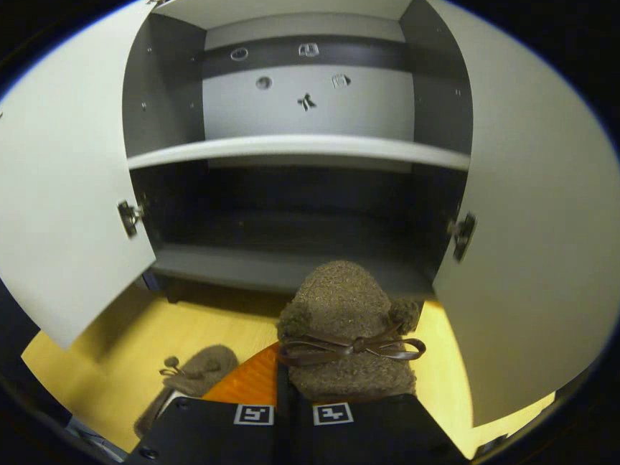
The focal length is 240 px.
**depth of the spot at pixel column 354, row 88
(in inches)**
approx. 15.6 in

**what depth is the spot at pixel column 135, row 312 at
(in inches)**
approx. 13.6 in

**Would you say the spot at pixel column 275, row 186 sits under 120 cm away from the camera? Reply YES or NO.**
YES

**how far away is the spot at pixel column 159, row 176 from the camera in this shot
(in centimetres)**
approx. 32.9 cm

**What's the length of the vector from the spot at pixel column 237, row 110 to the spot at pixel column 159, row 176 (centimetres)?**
approx. 25.7 cm

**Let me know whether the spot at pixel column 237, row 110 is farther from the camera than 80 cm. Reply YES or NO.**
NO

